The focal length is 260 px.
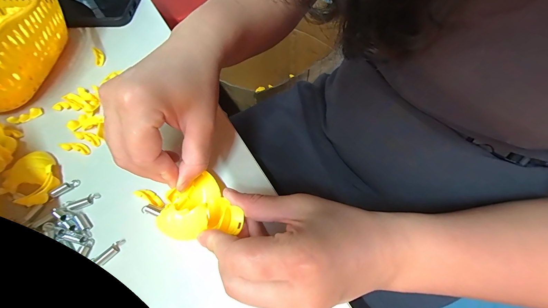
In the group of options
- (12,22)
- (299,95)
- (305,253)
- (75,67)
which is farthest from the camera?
(299,95)

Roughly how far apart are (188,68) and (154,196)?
0.116 metres

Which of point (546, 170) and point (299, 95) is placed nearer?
point (546, 170)

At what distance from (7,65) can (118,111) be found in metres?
0.186

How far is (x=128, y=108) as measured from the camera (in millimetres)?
162

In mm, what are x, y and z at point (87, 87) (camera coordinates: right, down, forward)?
(-215, -76, 299)

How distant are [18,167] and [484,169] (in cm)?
44.0

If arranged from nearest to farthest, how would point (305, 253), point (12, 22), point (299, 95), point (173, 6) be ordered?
point (305, 253) → point (12, 22) → point (299, 95) → point (173, 6)

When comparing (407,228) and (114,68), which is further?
(114,68)

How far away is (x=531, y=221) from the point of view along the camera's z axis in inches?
7.44

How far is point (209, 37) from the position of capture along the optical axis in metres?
0.207

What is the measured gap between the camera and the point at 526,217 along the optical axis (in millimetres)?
193

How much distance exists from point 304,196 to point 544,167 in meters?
0.240

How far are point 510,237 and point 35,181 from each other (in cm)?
38.2

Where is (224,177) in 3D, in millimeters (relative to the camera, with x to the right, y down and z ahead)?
(-45, 22, 239)

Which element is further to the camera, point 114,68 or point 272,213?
point 114,68

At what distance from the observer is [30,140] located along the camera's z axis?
266 millimetres

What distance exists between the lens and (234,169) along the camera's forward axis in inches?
9.56

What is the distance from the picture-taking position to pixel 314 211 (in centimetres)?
16.7

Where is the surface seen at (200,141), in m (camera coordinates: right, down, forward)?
(-0.057, -0.010, 0.200)

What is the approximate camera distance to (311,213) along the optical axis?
6.54 inches

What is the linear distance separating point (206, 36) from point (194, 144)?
0.282ft

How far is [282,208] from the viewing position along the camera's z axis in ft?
0.597
